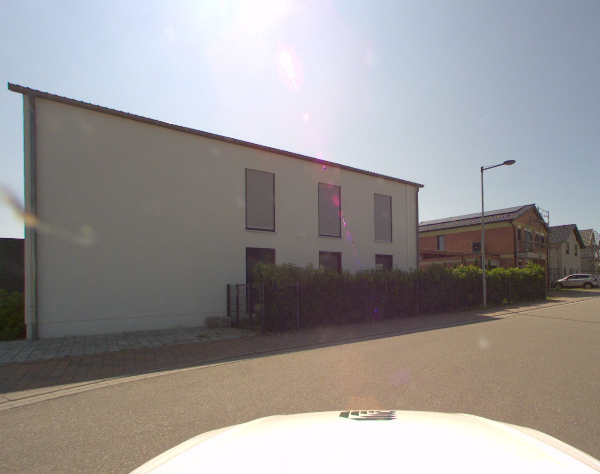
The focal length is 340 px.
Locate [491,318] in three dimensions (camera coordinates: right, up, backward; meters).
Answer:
(6.83, -2.81, -11.03)

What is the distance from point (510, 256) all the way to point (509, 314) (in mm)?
15608

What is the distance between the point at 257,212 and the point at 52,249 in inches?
217

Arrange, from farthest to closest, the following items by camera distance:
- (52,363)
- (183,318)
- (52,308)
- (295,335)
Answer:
(183,318) → (52,308) → (295,335) → (52,363)

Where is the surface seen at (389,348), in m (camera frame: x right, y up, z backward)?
(1.93, -2.35, -6.97)

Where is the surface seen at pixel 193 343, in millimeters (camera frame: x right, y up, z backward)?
(-2354, -2411, -8165)

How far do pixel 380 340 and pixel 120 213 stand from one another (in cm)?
794

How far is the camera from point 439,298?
12880 millimetres

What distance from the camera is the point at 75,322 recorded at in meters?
9.93

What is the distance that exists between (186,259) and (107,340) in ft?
10.1

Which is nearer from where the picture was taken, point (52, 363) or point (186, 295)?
point (52, 363)

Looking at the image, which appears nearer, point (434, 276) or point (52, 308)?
point (52, 308)

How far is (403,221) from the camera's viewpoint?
52.0ft

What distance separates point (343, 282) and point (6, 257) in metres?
10.4

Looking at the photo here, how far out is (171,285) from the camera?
1104cm

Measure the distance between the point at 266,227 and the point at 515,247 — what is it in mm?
22142

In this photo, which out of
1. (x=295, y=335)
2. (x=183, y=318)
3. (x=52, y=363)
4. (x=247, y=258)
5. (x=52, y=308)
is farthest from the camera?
(x=247, y=258)

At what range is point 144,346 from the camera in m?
8.03

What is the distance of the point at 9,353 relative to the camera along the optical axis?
7723 millimetres

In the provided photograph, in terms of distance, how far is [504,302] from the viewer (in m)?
15.6

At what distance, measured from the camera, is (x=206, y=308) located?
37.4 ft

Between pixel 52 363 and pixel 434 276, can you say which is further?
pixel 434 276

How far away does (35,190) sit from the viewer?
998 cm
